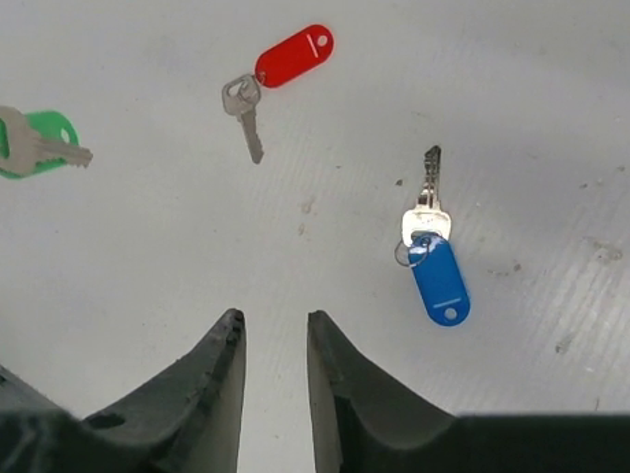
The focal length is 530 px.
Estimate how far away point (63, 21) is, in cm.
37.7
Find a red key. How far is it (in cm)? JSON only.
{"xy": [308, 48], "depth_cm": 30.0}
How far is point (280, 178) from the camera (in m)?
0.310
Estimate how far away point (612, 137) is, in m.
0.242
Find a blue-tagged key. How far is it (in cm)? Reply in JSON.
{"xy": [426, 226], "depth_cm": 27.5}
